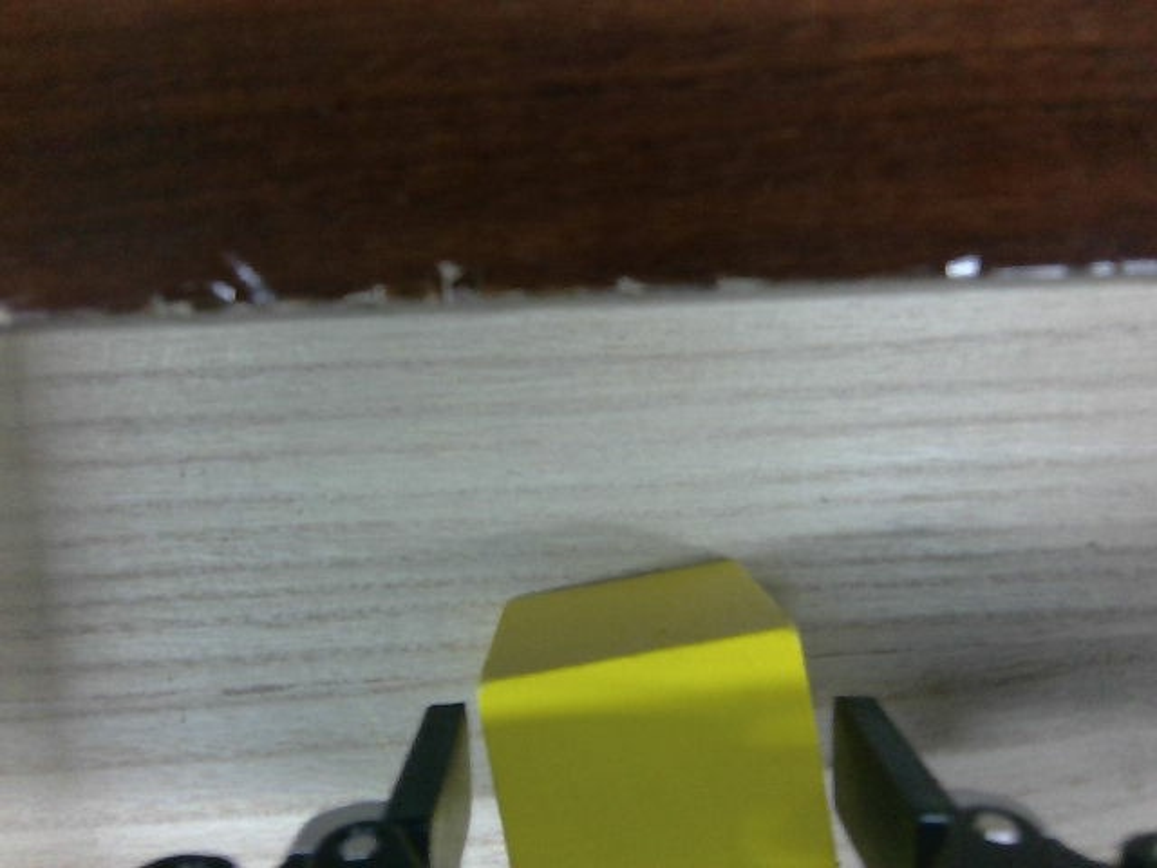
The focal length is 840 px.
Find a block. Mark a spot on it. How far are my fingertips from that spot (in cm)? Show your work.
Where the fingertips would meet: pixel (648, 738), depth: about 16.0 cm
Block: pixel (648, 722), depth: about 12.4 cm
Forward = object depth - fingertip depth = 12.4 - 16.0 = -3.6 cm
Right of the fingertips: about -0.3 cm
Down from the fingertips: about -1.5 cm
Straight-line distance = sqrt(forward^2 + right^2 + down^2) = sqrt((-3.6)^2 + (-0.3)^2 + (-1.5)^2) = 3.9 cm
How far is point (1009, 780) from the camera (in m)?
0.179
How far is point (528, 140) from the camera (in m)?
0.084
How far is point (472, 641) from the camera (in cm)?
17.5
